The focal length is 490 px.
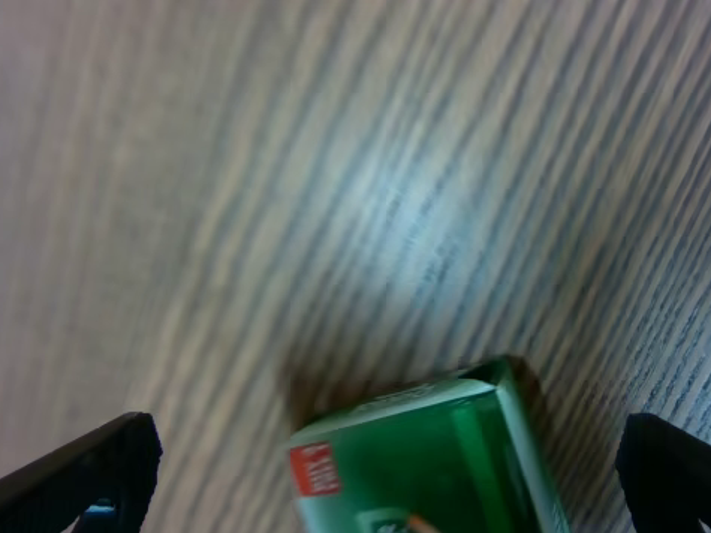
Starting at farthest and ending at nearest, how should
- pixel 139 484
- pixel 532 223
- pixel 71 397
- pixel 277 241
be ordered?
pixel 71 397 > pixel 277 241 > pixel 532 223 > pixel 139 484

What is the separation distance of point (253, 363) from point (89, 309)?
0.205 ft

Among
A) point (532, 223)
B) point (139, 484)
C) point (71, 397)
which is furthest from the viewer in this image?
point (71, 397)

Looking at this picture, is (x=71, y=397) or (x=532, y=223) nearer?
(x=532, y=223)

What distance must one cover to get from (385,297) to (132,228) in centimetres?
8.4

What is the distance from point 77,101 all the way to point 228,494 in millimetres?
132

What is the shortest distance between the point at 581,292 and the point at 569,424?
1.26 inches

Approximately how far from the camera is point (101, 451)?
8.1cm

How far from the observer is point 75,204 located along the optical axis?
161 mm

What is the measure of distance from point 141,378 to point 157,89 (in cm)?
8.9

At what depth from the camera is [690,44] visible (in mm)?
99

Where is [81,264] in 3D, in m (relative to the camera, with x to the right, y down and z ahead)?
(-0.089, -0.001, 0.162)

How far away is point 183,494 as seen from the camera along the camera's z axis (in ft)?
0.508

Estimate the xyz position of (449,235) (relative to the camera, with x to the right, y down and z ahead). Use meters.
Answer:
(0.024, -0.008, 0.120)

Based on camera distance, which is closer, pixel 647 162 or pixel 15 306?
pixel 647 162

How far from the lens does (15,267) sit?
0.565ft

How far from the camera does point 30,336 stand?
17.2 centimetres

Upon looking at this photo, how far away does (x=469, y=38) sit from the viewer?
0.377 ft

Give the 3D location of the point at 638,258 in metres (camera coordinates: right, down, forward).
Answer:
(0.064, -0.002, 0.106)

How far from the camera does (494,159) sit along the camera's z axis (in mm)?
115

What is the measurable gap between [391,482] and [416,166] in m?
0.073

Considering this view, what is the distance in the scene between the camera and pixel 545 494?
9.7 centimetres

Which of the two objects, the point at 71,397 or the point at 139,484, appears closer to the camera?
the point at 139,484
